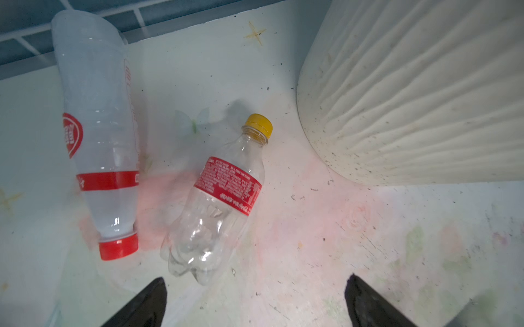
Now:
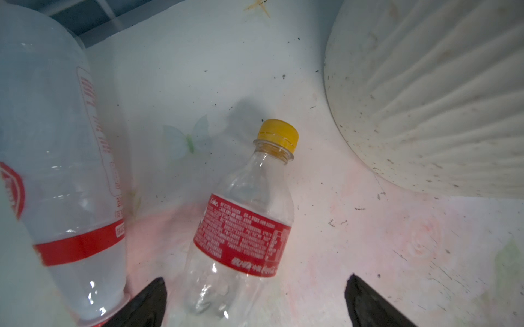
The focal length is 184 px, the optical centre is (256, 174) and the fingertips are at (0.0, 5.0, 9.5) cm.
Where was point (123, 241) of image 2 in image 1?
[137, 188]
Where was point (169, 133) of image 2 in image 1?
[179, 116]
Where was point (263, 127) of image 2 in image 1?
[249, 118]
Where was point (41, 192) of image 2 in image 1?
[92, 137]
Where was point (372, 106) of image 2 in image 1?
[321, 113]
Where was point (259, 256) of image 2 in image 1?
[238, 195]
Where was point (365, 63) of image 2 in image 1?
[317, 85]
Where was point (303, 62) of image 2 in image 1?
[283, 81]
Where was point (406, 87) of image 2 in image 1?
[336, 101]
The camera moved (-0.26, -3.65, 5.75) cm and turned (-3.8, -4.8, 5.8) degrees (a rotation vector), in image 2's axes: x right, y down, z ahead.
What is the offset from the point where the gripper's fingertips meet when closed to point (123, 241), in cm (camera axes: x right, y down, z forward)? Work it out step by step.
Match in image 1: (137, 188)
Lens distortion: small
Corrected for the turn = (137, 188) rotated by (3.8, 4.8, -5.8) degrees = (160, 186)
Shift in y = 186 − 241 = -55 px
Pixels from centre = 186 − 174 = 12 px
Depth = (focal length × move down − pixels from centre × move ahead) ÷ shift = (184 × (-3.65) − 12 × 5.75) ÷ (-55) = (-671.6 − 69) ÷ (-55) = -740.6 ÷ (-55) = 13.5 cm
Right of the camera ≈ -9.7 cm
Down from the camera ≈ 4.5 cm
From the fingertips = (right, down, depth) − fingertips = (-9.7, 4.5, 13.5) − (0.0, 5.0, 9.5) = (-9.7, -0.5, 4.0) cm
If I closed now, would that point be between the fingertips? no
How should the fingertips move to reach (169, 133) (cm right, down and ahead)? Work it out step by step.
Match in image 1: (179, 116)
Lens distortion: small, but non-square pixels can throw off triangulation
Depth ≈ 16.5 cm
Right of the camera ≈ -7.8 cm
Down from the camera ≈ -3.5 cm
From the fingertips = (right, down, depth) − fingertips = (-7.8, -3.5, 16.5) − (0.0, 5.0, 9.5) = (-7.8, -8.5, 7.0) cm
If I closed now, would that point be between the fingertips? no
